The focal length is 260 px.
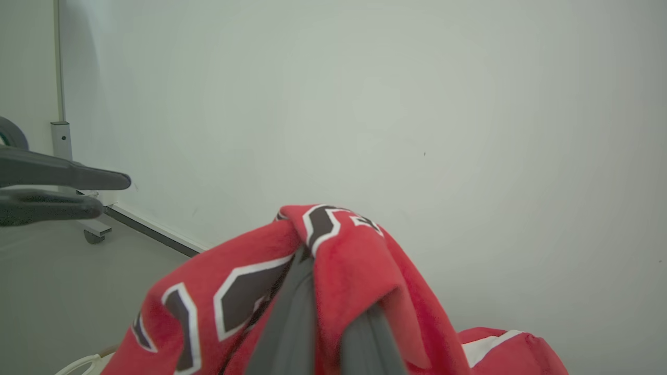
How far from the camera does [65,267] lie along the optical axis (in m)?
0.709

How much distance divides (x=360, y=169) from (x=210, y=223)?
1.829ft

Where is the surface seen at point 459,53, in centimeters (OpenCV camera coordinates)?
(26.0, -31.0, 49.9)

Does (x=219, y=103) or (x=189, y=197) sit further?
(x=189, y=197)

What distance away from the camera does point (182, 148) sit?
82.1cm

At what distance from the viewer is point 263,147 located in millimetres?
716

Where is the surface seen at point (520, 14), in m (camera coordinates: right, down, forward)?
(0.353, -0.359, 0.445)

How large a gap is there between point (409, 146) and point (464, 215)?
20.4 centimetres

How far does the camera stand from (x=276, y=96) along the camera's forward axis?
2.172 ft

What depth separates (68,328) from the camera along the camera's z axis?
1.949ft

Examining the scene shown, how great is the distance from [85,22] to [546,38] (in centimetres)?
124.8

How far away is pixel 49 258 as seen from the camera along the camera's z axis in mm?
734

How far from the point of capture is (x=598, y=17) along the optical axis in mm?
404

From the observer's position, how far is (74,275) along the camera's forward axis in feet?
2.266

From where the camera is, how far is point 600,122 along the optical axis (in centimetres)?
44.6

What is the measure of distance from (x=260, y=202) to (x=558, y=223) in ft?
2.437

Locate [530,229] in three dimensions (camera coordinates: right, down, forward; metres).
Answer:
(0.434, 0.049, 0.536)

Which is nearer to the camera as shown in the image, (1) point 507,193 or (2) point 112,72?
(1) point 507,193

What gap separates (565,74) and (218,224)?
3.156ft

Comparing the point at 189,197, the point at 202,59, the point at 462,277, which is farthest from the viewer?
the point at 189,197

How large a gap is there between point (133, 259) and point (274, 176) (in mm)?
539

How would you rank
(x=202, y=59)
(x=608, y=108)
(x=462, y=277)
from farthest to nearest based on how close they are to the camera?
(x=202, y=59), (x=462, y=277), (x=608, y=108)

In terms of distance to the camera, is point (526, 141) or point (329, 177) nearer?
point (526, 141)
